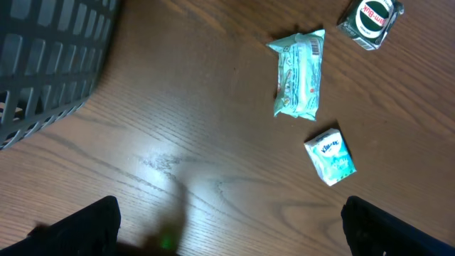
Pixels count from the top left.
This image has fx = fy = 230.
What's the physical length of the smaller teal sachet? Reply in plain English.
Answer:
The real-world length of the smaller teal sachet comes to approximately 76 mm.
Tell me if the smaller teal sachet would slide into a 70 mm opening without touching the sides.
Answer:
Yes.
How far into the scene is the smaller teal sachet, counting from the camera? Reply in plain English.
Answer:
The depth of the smaller teal sachet is 341 mm.
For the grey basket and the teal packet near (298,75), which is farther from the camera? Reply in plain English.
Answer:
Out of the grey basket and the teal packet near (298,75), the one further from the camera is the teal packet.
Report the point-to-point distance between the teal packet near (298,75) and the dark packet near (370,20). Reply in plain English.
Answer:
The teal packet near (298,75) and the dark packet near (370,20) are 121 mm apart.
